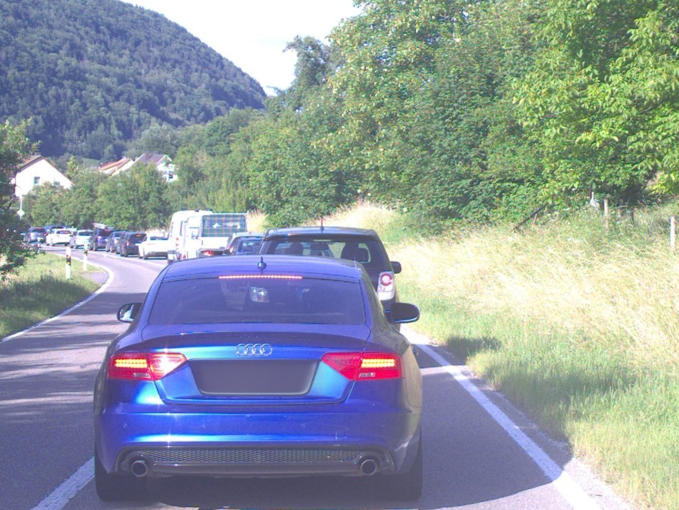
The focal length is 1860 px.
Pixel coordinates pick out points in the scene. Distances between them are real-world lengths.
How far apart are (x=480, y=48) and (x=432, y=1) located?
6964mm

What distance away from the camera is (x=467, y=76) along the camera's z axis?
57145mm

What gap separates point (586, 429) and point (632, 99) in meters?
18.2

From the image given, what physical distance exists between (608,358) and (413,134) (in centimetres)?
4363

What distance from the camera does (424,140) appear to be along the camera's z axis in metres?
63.7

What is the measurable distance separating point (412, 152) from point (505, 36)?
25.3 ft

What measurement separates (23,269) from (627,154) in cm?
1321

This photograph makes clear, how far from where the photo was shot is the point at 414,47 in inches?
2565

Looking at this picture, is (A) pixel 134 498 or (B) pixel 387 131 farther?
(B) pixel 387 131

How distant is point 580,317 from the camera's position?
84.2ft

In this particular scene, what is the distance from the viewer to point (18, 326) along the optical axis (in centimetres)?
2843

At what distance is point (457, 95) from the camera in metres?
57.4

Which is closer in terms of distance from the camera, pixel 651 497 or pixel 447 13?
pixel 651 497

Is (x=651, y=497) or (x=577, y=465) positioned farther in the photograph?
(x=577, y=465)

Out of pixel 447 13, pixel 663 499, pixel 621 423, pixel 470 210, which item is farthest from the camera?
pixel 447 13

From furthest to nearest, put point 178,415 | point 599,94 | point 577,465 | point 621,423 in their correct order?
point 599,94
point 621,423
point 577,465
point 178,415

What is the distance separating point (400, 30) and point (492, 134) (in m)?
9.98

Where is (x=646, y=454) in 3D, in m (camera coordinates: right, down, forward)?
(2.00, 1.29, 12.02)

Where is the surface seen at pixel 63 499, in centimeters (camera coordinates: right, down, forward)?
(-157, 137, 1058)

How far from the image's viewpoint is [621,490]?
1120cm

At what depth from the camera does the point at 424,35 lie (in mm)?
64538

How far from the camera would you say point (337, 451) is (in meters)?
9.39

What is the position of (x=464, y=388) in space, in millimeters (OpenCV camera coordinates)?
(1245, 1319, 18523)
